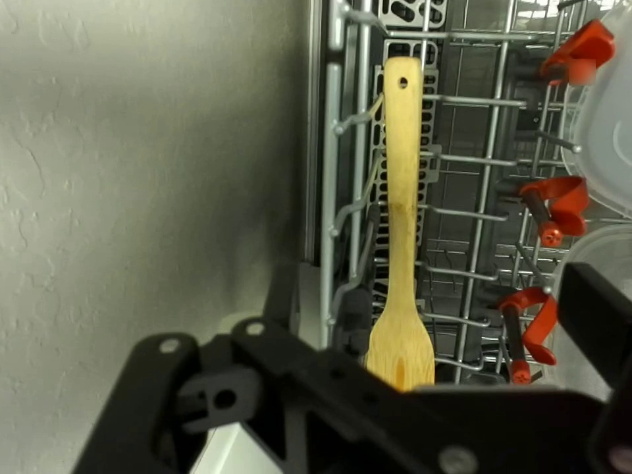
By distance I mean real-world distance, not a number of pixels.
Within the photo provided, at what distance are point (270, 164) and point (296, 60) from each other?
13.7cm

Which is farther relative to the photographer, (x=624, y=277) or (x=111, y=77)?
(x=624, y=277)

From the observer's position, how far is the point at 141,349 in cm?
10.8

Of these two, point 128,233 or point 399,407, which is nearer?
point 399,407

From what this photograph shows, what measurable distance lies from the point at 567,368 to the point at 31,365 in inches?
12.55

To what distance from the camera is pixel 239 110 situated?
1.367ft

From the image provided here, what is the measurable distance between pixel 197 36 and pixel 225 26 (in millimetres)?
47

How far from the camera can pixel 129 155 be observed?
0.272m

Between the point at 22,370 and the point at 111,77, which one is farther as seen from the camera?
the point at 111,77

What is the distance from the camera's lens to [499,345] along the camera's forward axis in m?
0.362

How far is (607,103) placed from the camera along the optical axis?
0.249 meters

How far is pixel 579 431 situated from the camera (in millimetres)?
83

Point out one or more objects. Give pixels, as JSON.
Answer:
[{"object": "grey wire rack", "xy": [330, 164]}]

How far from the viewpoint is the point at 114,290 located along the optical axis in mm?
271

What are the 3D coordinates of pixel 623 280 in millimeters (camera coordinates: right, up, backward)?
(196, -28, -298)

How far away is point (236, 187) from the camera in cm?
42.6

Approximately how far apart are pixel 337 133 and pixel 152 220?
6.60 inches

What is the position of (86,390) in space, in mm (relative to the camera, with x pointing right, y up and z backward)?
(-118, -80, -256)
